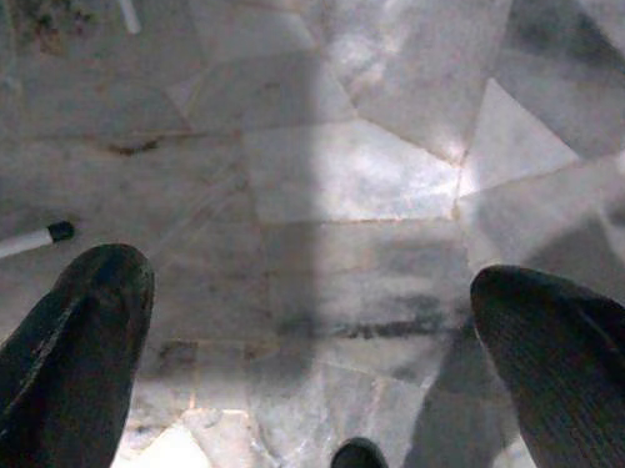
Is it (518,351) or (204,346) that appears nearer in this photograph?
(518,351)

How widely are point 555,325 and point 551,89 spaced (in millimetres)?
753

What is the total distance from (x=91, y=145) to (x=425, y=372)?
0.587 metres

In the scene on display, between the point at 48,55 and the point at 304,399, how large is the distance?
2.234 feet

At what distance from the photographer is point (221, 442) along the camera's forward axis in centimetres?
62.0

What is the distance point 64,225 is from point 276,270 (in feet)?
1.054

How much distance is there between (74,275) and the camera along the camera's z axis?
0.082m

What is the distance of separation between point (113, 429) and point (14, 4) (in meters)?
0.986

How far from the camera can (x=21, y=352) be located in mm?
62

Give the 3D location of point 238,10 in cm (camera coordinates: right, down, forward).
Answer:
(-11.9, -35.7, 80.7)

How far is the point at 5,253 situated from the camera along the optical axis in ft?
2.206

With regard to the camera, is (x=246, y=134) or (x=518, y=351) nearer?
(x=518, y=351)

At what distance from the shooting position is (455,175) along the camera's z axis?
2.310 ft

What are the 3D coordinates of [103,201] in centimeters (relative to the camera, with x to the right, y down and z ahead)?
(-31.1, -4.8, 73.2)

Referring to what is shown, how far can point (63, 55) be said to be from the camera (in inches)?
31.70

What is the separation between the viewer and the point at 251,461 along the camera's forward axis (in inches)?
24.11

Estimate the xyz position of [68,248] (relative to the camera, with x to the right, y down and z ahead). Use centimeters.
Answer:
(-35.6, 2.2, 71.4)

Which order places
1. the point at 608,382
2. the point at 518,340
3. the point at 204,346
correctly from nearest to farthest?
the point at 608,382 → the point at 518,340 → the point at 204,346

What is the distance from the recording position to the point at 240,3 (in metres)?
0.810

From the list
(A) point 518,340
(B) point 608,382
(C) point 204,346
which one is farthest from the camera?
(C) point 204,346

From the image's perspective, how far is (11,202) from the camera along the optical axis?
2.465 feet

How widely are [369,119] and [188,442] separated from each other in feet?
1.652

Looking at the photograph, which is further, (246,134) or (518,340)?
(246,134)
